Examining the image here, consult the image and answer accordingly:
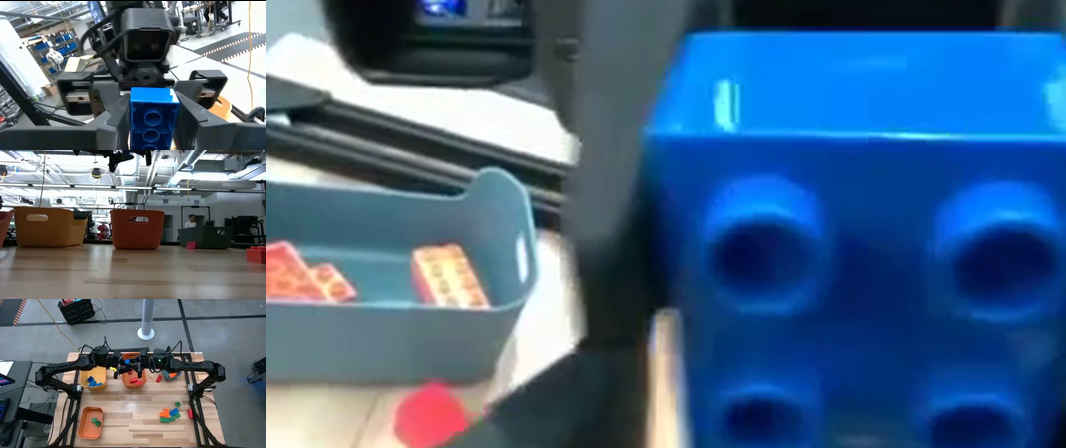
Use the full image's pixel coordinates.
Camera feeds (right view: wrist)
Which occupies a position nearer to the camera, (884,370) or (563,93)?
(884,370)

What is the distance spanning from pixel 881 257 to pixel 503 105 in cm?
74.2

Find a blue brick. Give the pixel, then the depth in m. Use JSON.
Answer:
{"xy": [884, 306], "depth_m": 0.056}

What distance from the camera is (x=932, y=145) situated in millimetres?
50

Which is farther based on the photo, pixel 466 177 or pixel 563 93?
pixel 466 177

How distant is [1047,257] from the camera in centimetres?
5.0

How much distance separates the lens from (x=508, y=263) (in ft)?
1.802

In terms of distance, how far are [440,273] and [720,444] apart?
0.499 metres

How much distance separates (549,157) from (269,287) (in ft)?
0.959

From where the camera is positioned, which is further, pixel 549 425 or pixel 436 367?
pixel 436 367

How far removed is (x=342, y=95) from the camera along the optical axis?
697 millimetres

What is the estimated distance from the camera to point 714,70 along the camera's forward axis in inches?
2.36

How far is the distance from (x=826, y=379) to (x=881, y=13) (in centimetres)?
8.2

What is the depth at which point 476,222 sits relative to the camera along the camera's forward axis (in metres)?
0.560

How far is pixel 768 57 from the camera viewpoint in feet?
0.200

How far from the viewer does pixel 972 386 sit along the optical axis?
0.058 m

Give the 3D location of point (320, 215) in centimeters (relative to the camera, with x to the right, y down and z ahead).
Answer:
(-23.5, -0.6, 54.9)

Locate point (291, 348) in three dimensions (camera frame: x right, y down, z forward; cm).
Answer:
(-20.8, 6.9, 45.0)
